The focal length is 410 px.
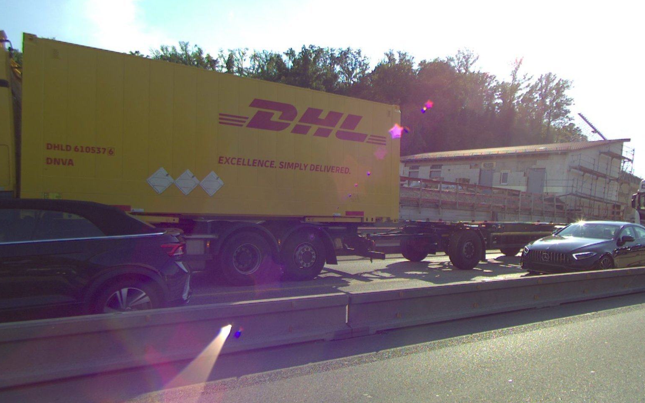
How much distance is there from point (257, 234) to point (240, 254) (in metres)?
0.53

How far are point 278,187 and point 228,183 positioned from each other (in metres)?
1.05

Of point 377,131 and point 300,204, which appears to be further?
point 377,131

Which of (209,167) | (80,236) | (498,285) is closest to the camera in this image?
(80,236)

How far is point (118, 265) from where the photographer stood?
4673 millimetres

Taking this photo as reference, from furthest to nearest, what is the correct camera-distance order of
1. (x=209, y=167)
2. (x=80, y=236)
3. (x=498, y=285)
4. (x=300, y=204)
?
1. (x=300, y=204)
2. (x=209, y=167)
3. (x=498, y=285)
4. (x=80, y=236)

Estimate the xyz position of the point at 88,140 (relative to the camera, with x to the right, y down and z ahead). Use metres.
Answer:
(-3.81, -0.96, 6.84)

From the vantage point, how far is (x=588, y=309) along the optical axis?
6.58m

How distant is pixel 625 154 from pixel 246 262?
4245 centimetres

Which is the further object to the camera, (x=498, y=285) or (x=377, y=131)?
(x=377, y=131)

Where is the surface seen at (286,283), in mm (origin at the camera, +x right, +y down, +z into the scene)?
(-716, 1563, 8134)

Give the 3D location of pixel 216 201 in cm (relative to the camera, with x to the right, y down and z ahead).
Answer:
(-200, 1, 785)

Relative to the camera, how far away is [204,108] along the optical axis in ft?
25.5

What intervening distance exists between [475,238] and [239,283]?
274 inches

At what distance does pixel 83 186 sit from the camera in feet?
22.3

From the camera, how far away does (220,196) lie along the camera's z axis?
7.90m

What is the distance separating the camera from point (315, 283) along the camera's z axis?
8330 mm

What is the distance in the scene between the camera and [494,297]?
6437mm

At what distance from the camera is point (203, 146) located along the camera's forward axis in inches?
306

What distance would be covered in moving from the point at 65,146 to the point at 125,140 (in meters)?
0.88

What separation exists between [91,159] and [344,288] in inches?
193

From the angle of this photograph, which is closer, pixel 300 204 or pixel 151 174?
pixel 151 174

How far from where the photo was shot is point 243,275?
815 centimetres
